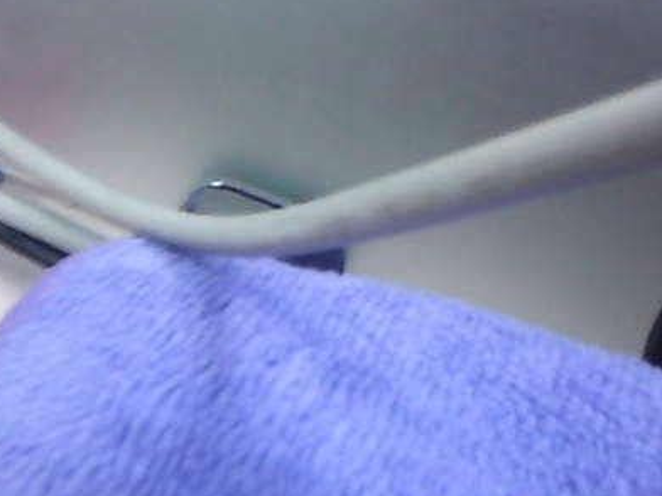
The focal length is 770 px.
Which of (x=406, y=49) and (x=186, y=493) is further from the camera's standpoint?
(x=406, y=49)

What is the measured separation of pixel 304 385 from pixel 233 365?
0.036 feet

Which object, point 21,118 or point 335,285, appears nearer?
point 335,285

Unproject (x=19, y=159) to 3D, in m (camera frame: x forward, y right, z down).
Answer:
(0.178, -0.074, -0.021)

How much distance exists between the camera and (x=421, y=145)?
174 millimetres

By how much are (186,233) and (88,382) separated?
1.18 inches

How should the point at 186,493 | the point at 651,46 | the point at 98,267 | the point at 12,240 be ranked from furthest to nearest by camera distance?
the point at 12,240, the point at 651,46, the point at 98,267, the point at 186,493

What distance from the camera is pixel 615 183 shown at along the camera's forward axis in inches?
6.62

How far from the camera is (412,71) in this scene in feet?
0.544

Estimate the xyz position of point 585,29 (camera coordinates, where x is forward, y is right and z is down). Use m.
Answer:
(0.153, 0.048, -0.042)

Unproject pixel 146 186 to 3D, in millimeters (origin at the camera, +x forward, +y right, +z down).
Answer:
(199, -49, -16)

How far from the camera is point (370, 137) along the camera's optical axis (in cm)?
17.6

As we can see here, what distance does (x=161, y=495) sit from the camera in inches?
3.91

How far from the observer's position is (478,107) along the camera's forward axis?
0.546 ft

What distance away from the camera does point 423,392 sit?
113 millimetres

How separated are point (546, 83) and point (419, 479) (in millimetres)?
91

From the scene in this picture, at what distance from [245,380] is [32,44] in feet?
0.383

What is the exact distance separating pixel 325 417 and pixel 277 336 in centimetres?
1.5

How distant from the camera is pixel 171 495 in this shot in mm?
100

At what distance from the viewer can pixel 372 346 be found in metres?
0.118

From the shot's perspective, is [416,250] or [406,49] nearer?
[406,49]

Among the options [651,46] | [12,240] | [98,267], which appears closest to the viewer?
[98,267]

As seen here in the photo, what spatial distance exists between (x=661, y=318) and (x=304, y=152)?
3.29 inches
